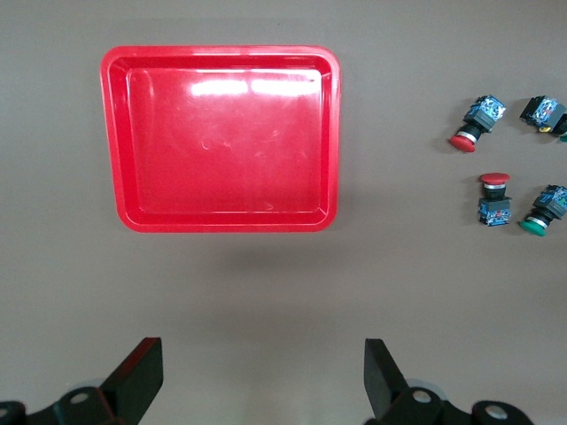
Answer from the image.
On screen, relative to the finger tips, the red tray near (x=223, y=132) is higher.
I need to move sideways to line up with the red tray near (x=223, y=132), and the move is 84 mm left.
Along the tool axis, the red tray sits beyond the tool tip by 367 mm.
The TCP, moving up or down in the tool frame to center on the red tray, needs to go 157 mm up.
